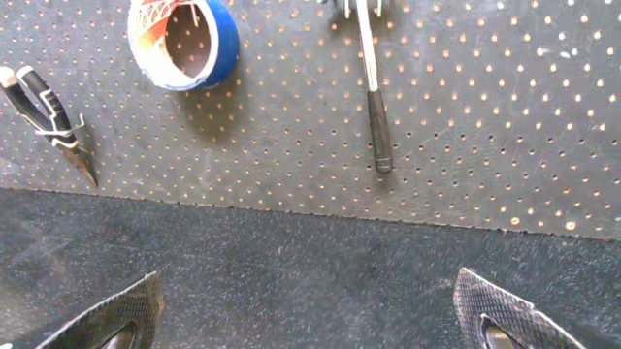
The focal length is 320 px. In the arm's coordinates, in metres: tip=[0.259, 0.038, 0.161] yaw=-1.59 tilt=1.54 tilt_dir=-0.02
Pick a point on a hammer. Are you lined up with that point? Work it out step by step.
Hammer: at (370, 82)
Where the gripper would land if it went straight down: below the picture
Offset right in the picture ≈ 0.054 m
Offset up in the picture ≈ 0.234 m
Picture right, in the arm's axes = (cos(yaw), sin(yaw)) = (cos(-1.59), sin(-1.59)) = (-0.019, -1.000)
Picture up, in the arm's axes = (-sin(yaw), cos(yaw)) = (1.000, -0.019)
Move = offset right × picture right + offset up × picture up = 0.054 × (-0.019, -1.000) + 0.234 × (1.000, -0.019) = (0.233, -0.058) m
New position = tip + move = (0.259, 0.038) + (0.233, -0.058) = (0.492, -0.020) m
Distance to move = √(0.233² + (-0.058)²) = 0.240 m
Lined up (within 0.02 m)? 0.240 ≥ 0.02, so no
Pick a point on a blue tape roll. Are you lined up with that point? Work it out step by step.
Blue tape roll: at (182, 39)
Where the gripper would land if it went straight down: below the picture
Offset right in the picture ≈ -0.133 m
Offset up in the picture ≈ 0.278 m
Picture right, in the arm's axes = (cos(yaw), sin(yaw)) = (cos(-1.59), sin(-1.59)) = (-0.019, -1.000)
Picture up, in the arm's axes = (-sin(yaw), cos(yaw)) = (1.000, -0.019)
Move = offset right × picture right + offset up × picture up = -0.133 × (-0.019, -1.000) + 0.278 × (1.000, -0.019) = (0.281, 0.128) m
New position = tip + move = (0.259, 0.038) + (0.281, 0.128) = (0.540, 0.166) m
Distance to move = √(0.281² + 0.128²) = 0.309 m
Lined up (within 0.02 m)? 0.309 ≥ 0.02, so no
